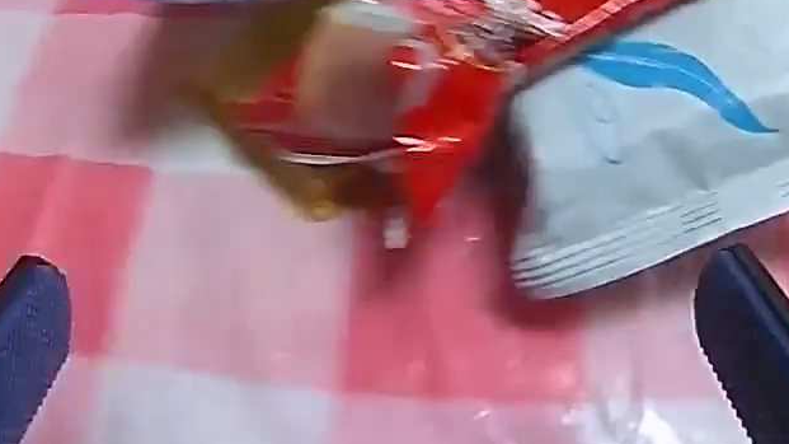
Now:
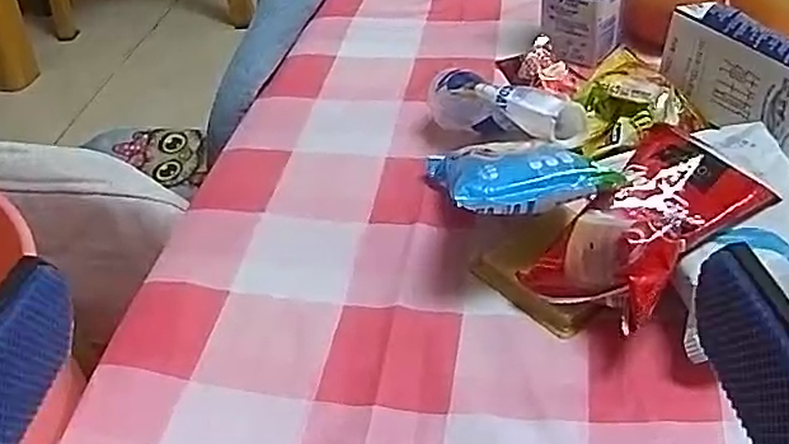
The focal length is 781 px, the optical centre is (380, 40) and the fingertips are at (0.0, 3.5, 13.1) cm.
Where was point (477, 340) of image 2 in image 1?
[171, 221]
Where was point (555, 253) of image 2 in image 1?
[287, 76]
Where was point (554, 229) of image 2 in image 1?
[292, 31]
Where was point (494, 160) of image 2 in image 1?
out of view
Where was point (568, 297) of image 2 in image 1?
[309, 153]
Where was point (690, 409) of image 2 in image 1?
[527, 375]
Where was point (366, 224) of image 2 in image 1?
[51, 16]
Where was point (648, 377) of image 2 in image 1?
[456, 306]
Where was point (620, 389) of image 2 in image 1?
[403, 327]
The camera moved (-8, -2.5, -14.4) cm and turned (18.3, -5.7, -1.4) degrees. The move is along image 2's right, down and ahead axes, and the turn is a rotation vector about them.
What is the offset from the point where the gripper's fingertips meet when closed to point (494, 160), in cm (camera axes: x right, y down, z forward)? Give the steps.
In image 1: out of view, so can't triangulate
Depth ≈ 34.5 cm
Right of the camera = (x − centre x) × depth / focal length = (494 − 380) × 34.5 / 781 = 5.0 cm
Down from the camera = (y − centre y) × depth / focal length = (160 − 40) × 34.5 / 781 = 5.3 cm
Offset = (right, down, depth) − fingertips = (5.0, 5.3, 34.5) − (0.0, 3.5, 13.1) = (5.0, 1.8, 21.4) cm
Is that point where the fingertips would close? no
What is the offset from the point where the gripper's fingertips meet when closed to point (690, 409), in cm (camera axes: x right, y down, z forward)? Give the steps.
In image 1: (527, 375)
Lens distortion: too large to triangulate
Depth ≈ 27.0 cm
Right of the camera ≈ 12.4 cm
Down from the camera ≈ 14.8 cm
Offset = (right, down, depth) − fingertips = (12.4, 14.8, 27.0) − (0.0, 3.5, 13.1) = (12.4, 11.3, 13.9) cm
Is that point where the fingertips would close? no
